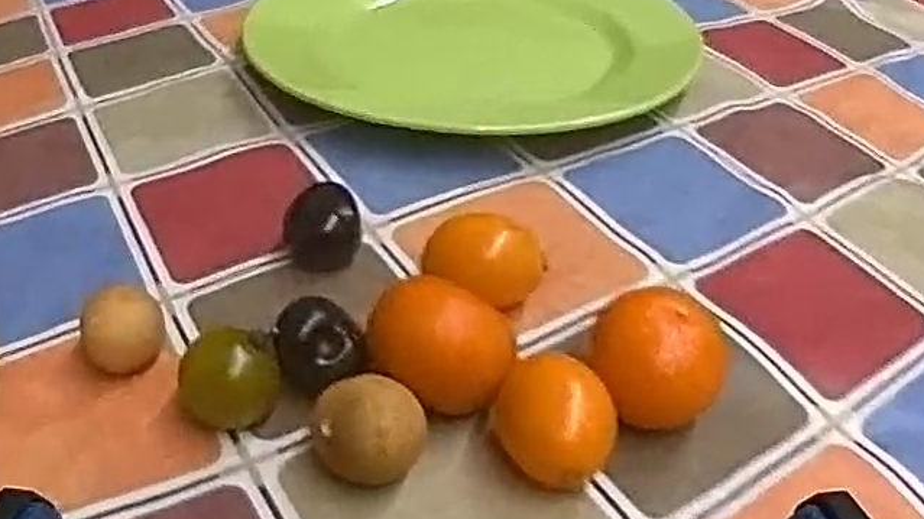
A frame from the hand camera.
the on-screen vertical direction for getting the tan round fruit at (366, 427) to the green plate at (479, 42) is up
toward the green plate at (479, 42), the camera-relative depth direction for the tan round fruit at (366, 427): farther
